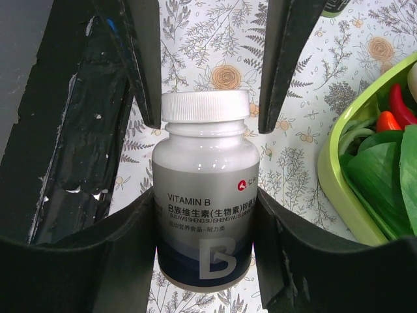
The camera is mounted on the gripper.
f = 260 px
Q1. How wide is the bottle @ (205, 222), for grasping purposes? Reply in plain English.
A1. About 47 millimetres, judging by the image.

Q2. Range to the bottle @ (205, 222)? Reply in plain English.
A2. About 105 millimetres.

